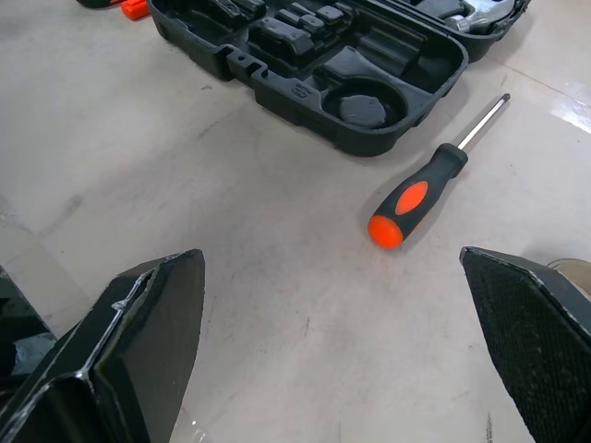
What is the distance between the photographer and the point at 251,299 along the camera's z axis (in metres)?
0.194

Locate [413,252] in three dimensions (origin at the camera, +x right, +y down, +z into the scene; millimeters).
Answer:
(70, 17, 210)

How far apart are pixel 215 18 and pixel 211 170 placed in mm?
142

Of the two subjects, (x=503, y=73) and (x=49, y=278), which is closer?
(x=49, y=278)

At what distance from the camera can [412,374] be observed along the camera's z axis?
17.7 cm

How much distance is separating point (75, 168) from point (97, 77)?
82 millimetres

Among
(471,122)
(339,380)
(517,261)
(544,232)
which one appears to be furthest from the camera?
(471,122)

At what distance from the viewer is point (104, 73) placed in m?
0.272

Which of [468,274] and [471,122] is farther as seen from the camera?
[471,122]

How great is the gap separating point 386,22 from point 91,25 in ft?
0.790

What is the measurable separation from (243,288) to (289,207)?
5.6 centimetres

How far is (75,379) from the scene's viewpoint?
0.176 feet

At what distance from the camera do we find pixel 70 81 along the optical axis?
26.7 cm

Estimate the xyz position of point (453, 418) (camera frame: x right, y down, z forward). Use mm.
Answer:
(75, 90, 168)

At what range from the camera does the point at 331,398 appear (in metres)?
0.171

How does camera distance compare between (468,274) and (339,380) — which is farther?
(339,380)

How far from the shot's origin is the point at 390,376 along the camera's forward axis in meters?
0.176

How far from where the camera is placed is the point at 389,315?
0.626 ft

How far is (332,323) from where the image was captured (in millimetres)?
188

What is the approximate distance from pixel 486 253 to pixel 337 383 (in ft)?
0.368

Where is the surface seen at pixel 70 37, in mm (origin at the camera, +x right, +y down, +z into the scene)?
(-178, -150, 291)

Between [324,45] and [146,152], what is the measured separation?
0.508 feet

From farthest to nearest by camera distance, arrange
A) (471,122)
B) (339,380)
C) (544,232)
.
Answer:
1. (471,122)
2. (544,232)
3. (339,380)
